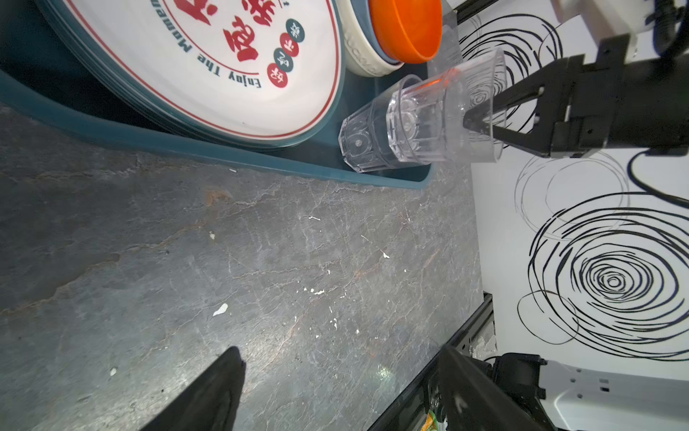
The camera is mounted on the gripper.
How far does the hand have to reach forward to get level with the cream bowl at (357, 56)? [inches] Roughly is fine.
9
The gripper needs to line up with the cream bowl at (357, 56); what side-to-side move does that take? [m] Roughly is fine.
right: 0.02
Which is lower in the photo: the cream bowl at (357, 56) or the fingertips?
the fingertips
